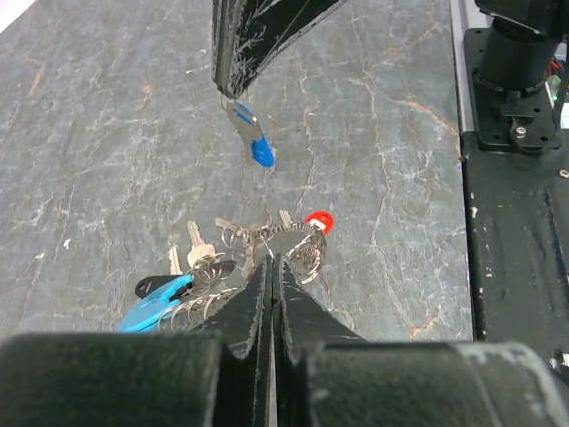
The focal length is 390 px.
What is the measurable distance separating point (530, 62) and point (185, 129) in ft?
1.140

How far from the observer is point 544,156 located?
0.354m

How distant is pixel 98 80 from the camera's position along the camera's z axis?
51.6 centimetres

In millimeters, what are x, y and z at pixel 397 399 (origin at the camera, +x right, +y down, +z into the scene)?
(9, 15, 30)

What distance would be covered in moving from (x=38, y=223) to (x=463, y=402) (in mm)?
431

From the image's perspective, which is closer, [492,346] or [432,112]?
[492,346]

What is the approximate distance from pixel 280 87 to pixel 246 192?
6.26 inches

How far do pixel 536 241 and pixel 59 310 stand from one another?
388mm

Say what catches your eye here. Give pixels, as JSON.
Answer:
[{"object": "blue-tagged key", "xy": [253, 141]}]

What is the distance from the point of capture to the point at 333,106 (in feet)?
1.414

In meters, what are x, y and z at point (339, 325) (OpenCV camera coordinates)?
(0.012, 0.025, 0.086)

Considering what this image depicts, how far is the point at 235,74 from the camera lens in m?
0.184

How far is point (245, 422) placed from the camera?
0.055 m

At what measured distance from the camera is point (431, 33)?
0.493m

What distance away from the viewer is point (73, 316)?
12.38 inches

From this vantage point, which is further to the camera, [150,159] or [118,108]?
[118,108]

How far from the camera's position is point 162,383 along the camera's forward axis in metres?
0.031

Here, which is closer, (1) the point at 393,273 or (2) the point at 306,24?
(2) the point at 306,24
